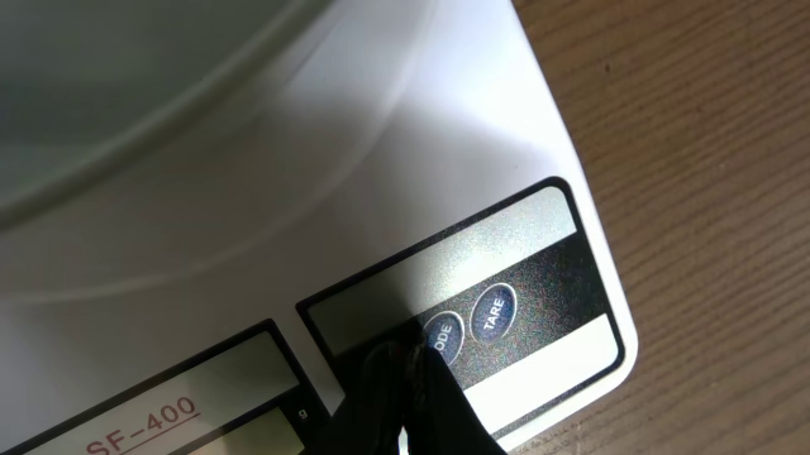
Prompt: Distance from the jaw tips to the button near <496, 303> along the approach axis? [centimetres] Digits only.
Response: 1

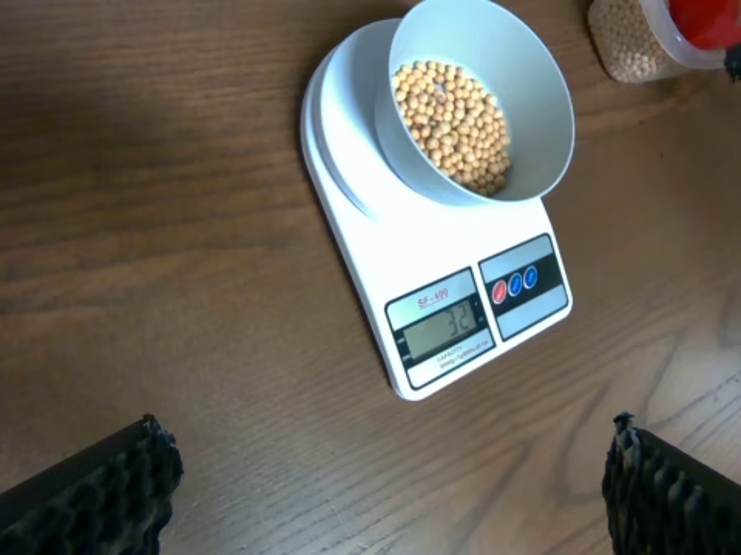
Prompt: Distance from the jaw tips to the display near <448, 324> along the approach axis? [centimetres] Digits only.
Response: 19

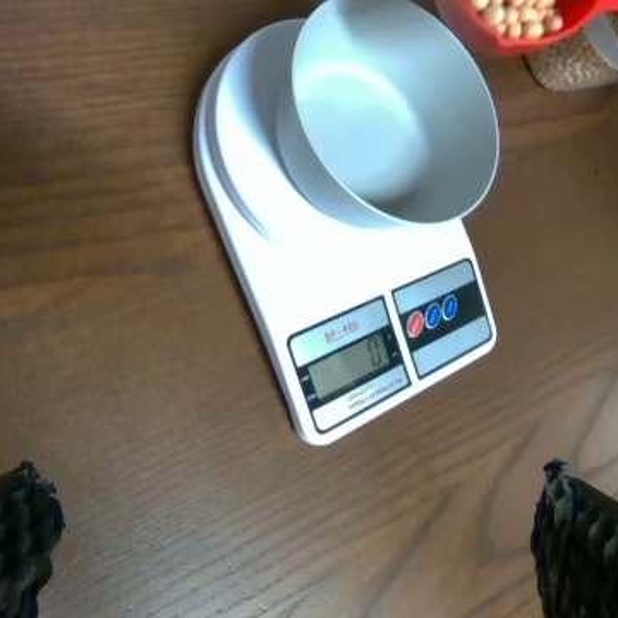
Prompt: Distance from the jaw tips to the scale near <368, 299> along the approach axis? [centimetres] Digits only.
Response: 21

